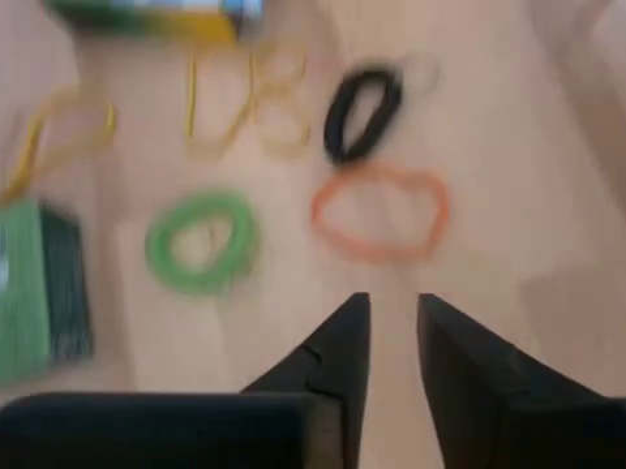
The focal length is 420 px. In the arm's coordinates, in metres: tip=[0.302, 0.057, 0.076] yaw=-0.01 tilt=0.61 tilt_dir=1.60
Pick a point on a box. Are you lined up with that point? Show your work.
Box: pixel (17, 306)
Going straight down, the gripper lands at: (388, 324)
Gap right in the image: about -0.152 m
Gap up in the image: about 0.004 m
Image right, in the arm's axes = (cos(yaw), sin(yaw)) = (cos(-0.01), sin(-0.01)) = (1.000, -0.010)
Image up, in the arm's axes = (-sin(yaw), cos(yaw)) = (0.010, 1.000)
Move = gap right * image right + gap up * image up = -0.152 * (1.000, -0.010) + 0.004 * (0.010, 1.000) = (-0.152, 0.006) m
New position = tip + move = (0.302, 0.057) + (-0.152, 0.006) = (0.150, 0.063) m
Length of the move = sqrt((-0.152)^2 + 0.006^2) = 0.152 m
Lined up (within 0.02 m)? 0.152 >= 0.02, so no
